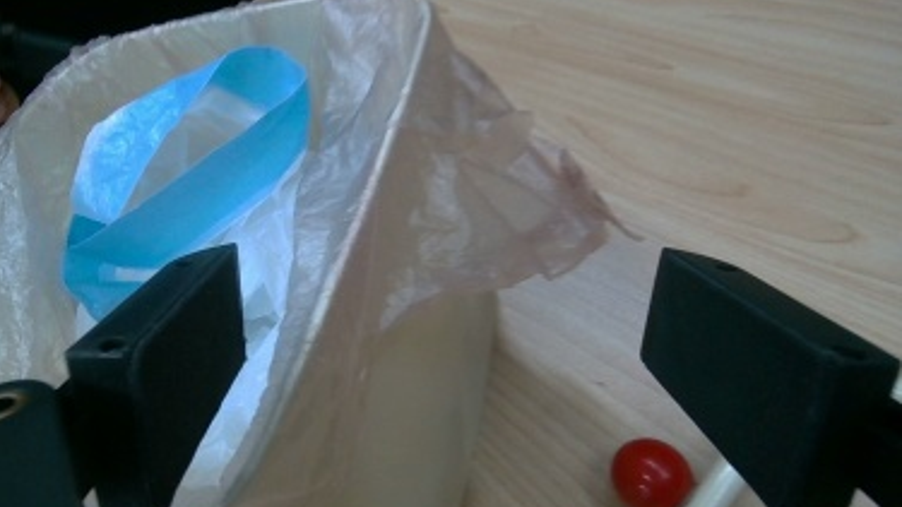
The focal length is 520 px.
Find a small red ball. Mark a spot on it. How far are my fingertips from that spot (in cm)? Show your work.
Where the fingertips would meet: pixel (432, 282), depth ≈ 11.2 cm
Small red ball: pixel (653, 474), depth ≈ 16.7 cm
Forward = object depth - fingertip depth = 16.7 - 11.2 = 5.5 cm
Right of the fingertips ≈ 7.5 cm
Down from the fingertips ≈ 6.5 cm
Straight-line distance = √(forward² + right² + down²) = √(5.5² + 7.5² + 6.5²) = 11.3 cm
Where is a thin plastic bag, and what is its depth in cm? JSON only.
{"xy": [431, 205], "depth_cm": 12.0}
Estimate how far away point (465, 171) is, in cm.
12.5
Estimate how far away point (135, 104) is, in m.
0.178
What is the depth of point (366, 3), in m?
0.156
